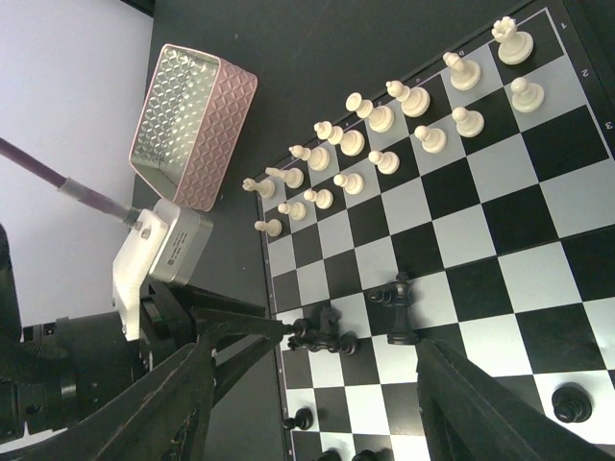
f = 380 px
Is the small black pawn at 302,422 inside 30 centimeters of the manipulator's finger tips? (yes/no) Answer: yes
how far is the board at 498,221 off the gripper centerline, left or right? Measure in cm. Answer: 10.6 centimeters to the right
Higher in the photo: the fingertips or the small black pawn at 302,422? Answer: the fingertips
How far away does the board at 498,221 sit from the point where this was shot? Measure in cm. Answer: 21.3 centimeters
